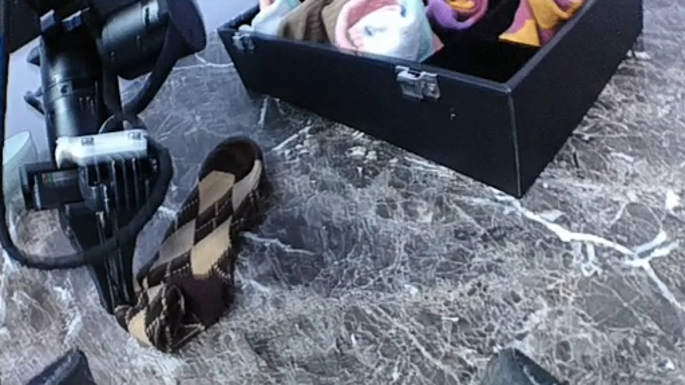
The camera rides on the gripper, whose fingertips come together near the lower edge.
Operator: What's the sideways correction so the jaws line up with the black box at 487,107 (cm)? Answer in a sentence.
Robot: Seen from the wrist camera, the black box at 487,107 is offset from the fingertips by 10.3 cm to the right.
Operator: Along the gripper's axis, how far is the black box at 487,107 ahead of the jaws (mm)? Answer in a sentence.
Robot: In the gripper's forward direction, the gap from the tips to the black box at 487,107 measures 151 mm.
